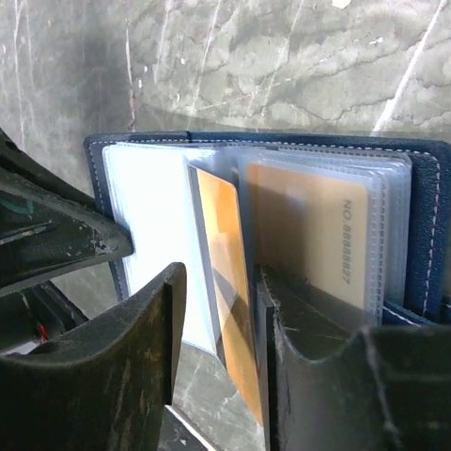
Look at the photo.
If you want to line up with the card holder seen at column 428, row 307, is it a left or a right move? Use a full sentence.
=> The card holder seen at column 428, row 307 is positioned to the gripper's right.
